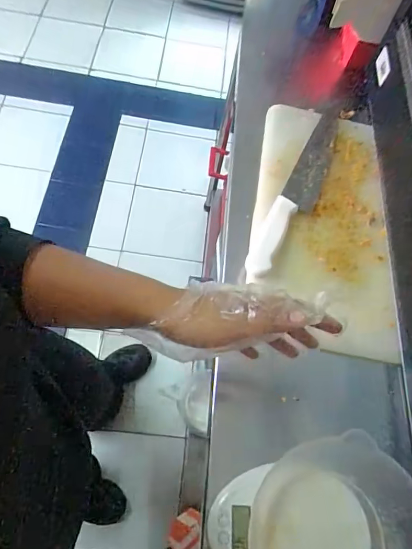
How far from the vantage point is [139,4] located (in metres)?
2.199

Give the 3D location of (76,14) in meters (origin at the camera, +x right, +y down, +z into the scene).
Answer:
(-0.694, -1.391, 2.214)

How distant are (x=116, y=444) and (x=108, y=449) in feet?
0.083

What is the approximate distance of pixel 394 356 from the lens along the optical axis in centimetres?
51.7

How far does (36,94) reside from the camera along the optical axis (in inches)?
78.79

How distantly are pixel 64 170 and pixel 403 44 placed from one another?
138.2 centimetres

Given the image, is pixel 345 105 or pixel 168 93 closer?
pixel 345 105

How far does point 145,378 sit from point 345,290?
3.162 feet

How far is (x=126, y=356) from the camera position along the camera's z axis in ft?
4.176

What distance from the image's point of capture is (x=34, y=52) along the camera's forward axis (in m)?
2.256

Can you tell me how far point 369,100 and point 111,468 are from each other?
3.817ft

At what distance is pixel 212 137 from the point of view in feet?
6.149

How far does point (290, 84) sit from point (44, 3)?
1834 mm

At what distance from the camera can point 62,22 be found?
7.235 feet

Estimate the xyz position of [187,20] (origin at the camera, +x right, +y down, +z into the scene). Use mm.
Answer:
(-95, -1301, 2112)

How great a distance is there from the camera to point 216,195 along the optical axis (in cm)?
159.6

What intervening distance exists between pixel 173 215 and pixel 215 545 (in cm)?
144.1

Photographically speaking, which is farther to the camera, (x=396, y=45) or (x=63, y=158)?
(x=63, y=158)

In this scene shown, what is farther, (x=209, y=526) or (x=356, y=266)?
(x=356, y=266)

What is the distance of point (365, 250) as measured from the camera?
22.77 inches

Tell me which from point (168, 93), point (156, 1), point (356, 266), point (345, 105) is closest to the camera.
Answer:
point (356, 266)

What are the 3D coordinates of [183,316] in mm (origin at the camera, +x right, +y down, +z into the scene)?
(-17, 32, 317)

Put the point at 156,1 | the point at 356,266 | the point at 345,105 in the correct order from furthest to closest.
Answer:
the point at 156,1 → the point at 345,105 → the point at 356,266
